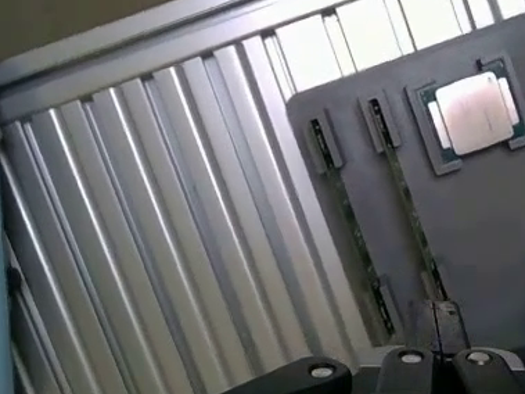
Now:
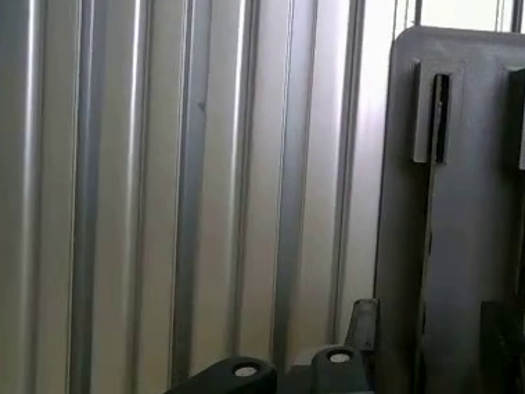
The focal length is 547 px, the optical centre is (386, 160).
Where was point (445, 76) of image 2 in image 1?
[314, 120]
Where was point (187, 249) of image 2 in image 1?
[221, 276]
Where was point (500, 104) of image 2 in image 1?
[361, 117]
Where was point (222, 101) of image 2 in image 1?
[204, 184]
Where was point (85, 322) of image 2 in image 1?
[181, 343]
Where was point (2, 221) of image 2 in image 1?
[111, 305]
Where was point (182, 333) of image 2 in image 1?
[239, 326]
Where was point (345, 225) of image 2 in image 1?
[305, 224]
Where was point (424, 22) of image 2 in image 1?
[298, 90]
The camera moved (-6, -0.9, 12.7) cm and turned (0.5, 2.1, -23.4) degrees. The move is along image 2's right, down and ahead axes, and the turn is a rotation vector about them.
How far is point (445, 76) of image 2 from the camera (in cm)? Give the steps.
Match in image 1: (314, 120)
Lens distortion: small
With the camera's turn undone = (314, 120) rotated by (-0.5, -2.1, 23.4) degrees = (315, 95)
Disparity in x = 315 - 445 = -130 px
Pixels from centre = 315 - 386 = -71 px
Depth = (focal length · move right - pixels from centre · move ahead) / disparity = (547 · (-6) - (-71) · 12.7) / (-130) = (-3282 - (-901.7)) / (-130) = -2380.3 / (-130) = 18.3 cm
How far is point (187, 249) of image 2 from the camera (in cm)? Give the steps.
Match in image 1: (221, 276)
Lens distortion: small
With the camera's turn undone = (221, 276) rotated by (-0.5, -2.1, 23.4) degrees = (165, 202)
Disparity in y = 202 - 249 = -47 px
Pixels from centre = 202 - 160 = 42 px
Depth = (focal length · move down - pixels from centre · move ahead) / disparity = (547 · (-0.9) - 42 · 12.7) / (-47) = (-492.3 - 533.4) / (-47) = -1025.7 / (-47) = 21.8 cm
